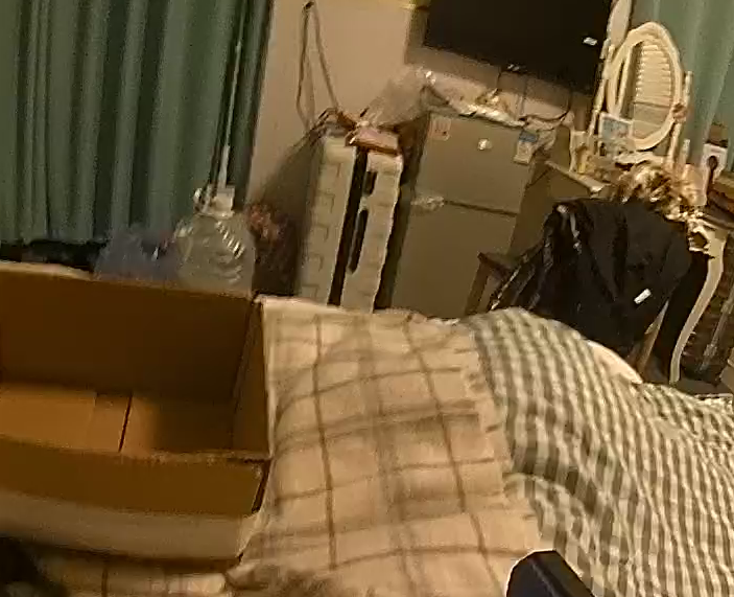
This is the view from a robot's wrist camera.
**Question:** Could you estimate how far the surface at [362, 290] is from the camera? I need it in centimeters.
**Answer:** 222.4

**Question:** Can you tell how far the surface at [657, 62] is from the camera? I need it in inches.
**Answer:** 94.5

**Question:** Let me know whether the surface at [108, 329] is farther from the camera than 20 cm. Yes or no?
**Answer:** Yes

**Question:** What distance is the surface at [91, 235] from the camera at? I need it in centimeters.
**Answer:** 244.6

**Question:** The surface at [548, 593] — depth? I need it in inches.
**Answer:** 3.7

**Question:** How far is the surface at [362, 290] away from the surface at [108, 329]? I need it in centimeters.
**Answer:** 174.5

